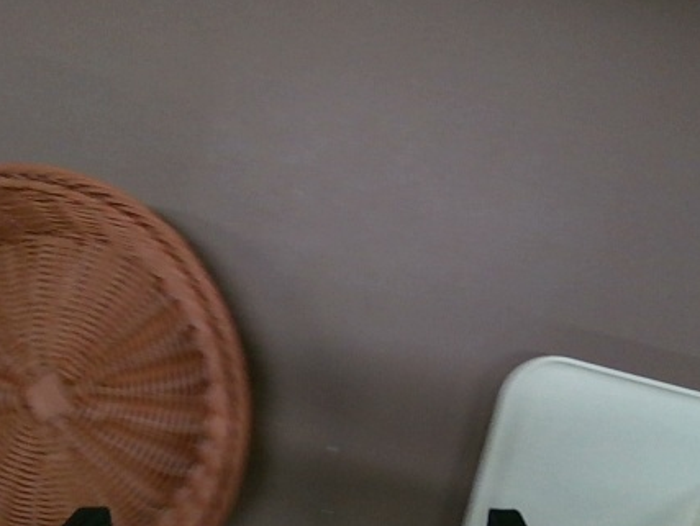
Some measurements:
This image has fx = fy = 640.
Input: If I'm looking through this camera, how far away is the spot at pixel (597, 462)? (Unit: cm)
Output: I'd estimate 39.7 cm.
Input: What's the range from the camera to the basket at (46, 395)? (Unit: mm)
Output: Its depth is about 416 mm.
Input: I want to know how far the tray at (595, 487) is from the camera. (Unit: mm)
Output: Approximately 397 mm.
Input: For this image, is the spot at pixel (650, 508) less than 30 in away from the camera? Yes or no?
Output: yes
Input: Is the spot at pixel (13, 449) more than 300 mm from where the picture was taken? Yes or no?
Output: yes
